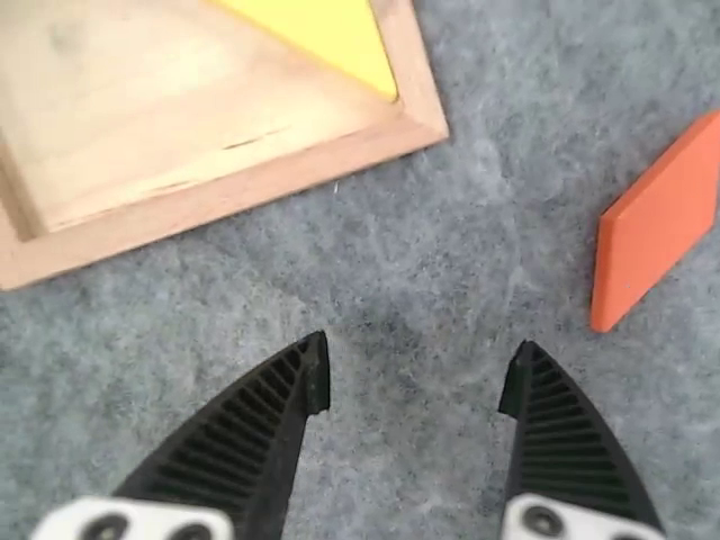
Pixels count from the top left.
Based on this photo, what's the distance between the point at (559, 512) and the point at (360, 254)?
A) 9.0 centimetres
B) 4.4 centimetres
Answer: A
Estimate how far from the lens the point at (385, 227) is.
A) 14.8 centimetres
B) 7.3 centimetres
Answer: A
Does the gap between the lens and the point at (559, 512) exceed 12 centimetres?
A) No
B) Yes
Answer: A
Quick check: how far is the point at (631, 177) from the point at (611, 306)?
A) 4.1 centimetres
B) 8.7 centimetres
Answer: A
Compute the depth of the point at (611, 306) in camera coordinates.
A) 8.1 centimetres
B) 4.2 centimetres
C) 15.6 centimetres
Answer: C
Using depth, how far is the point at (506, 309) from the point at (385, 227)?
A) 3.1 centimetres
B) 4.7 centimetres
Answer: B
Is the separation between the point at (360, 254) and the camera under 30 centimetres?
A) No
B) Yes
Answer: B
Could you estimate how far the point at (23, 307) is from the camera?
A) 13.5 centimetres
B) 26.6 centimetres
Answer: A
